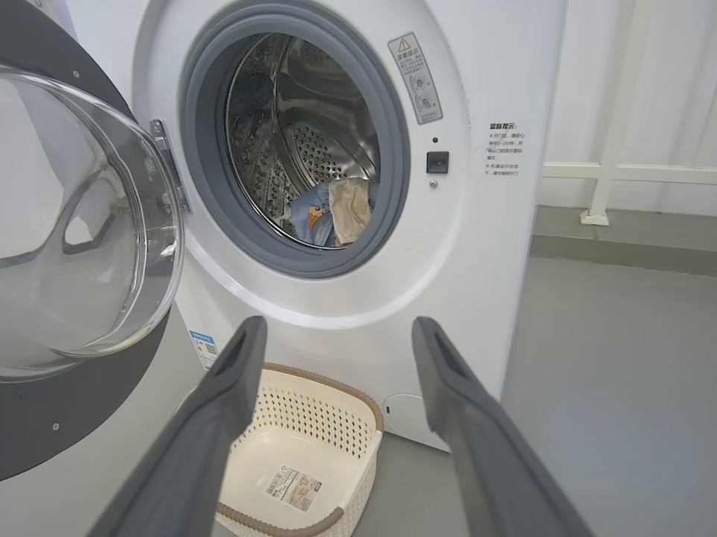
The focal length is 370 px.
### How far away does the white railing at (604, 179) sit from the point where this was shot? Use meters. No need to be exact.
about 0.84 m

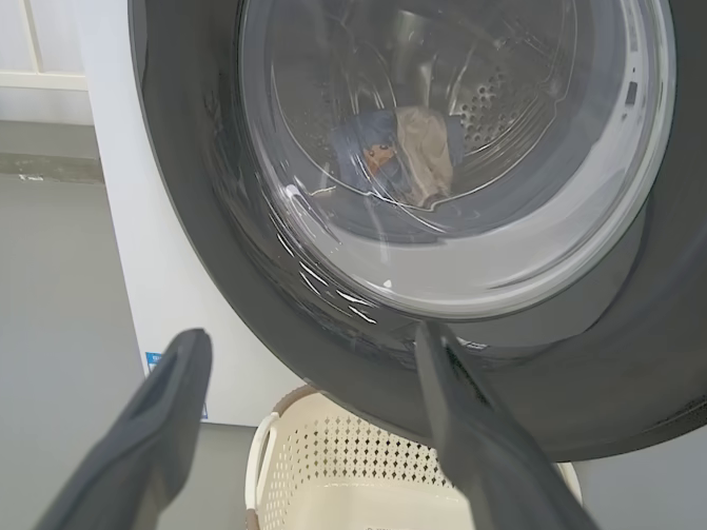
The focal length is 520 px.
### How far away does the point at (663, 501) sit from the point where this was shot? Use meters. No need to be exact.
about 0.59 m

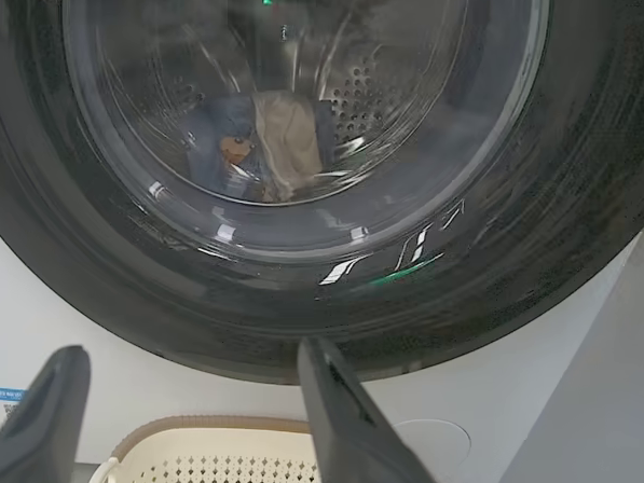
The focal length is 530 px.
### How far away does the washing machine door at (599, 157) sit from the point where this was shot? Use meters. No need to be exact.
about 0.36 m

